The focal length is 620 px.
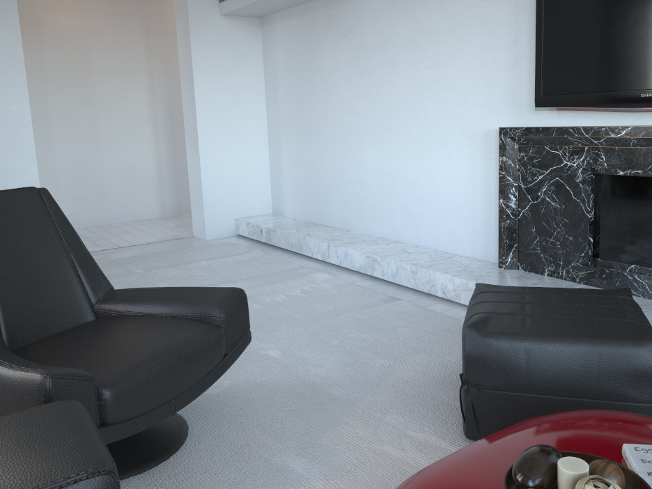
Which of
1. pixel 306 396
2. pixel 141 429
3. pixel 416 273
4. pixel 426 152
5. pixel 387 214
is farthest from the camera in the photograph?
pixel 387 214

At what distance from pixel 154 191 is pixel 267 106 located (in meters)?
1.91

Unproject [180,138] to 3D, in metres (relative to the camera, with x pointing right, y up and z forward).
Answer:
(-1.60, 1.17, 6.74)

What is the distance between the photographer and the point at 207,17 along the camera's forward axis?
508 centimetres

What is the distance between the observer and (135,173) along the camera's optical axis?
6.54 m

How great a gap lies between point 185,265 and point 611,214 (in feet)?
9.22

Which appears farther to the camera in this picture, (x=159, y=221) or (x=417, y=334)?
(x=159, y=221)

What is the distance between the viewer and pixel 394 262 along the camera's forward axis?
12.0 ft

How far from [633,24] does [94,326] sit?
2412mm

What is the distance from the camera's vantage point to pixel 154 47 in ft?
21.1

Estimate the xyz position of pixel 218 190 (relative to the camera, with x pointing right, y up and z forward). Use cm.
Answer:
(-94, 47, 537)

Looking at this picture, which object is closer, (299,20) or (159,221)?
(299,20)

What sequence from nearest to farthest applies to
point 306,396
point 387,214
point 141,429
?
1. point 141,429
2. point 306,396
3. point 387,214

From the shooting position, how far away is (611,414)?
1.49 metres

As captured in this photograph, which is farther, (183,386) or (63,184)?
(63,184)

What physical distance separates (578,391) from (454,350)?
2.96 feet

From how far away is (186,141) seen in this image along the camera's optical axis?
5.43 m

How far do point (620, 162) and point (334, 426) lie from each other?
5.77 feet

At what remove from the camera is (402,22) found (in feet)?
12.6

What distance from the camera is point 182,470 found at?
1844 mm

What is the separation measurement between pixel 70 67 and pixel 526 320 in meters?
5.54

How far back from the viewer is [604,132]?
2748 millimetres

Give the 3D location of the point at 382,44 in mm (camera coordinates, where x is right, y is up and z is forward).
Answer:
(372, 1324, 4046)
